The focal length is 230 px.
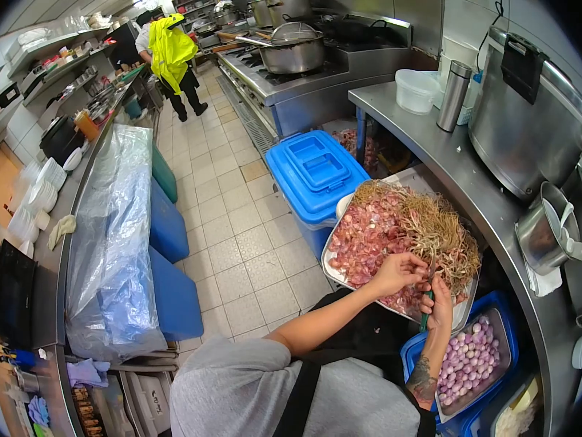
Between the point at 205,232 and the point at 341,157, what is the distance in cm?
108.9

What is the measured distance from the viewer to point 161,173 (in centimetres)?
144.1

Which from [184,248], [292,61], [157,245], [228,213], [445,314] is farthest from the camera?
[228,213]

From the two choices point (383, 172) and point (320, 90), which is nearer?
point (320, 90)

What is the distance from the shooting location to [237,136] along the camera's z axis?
2093 millimetres

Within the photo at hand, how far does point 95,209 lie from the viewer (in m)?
0.775

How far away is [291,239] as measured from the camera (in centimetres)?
136.3

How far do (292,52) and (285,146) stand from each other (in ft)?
1.542

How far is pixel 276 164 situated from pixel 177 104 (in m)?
2.428

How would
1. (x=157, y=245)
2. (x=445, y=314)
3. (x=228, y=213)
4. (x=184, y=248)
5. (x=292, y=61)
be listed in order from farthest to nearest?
(x=228, y=213), (x=184, y=248), (x=157, y=245), (x=292, y=61), (x=445, y=314)

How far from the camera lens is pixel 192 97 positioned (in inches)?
95.43

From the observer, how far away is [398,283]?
0.392 meters

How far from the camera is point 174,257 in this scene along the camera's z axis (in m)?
1.215

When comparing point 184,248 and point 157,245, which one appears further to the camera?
point 184,248

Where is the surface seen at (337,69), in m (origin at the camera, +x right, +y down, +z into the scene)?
(0.238, -0.732, 0.909)

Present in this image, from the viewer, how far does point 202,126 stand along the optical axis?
2375 millimetres

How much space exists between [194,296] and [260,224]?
0.634 meters

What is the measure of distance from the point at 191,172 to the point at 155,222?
2.959ft

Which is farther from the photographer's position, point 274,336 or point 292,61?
point 292,61

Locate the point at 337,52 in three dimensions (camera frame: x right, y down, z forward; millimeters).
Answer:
(237, -810, 858)

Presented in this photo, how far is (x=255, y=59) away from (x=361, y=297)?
1466mm

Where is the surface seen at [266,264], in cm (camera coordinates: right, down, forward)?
(-14.7, 27.1, 131.5)

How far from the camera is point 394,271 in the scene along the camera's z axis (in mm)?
403
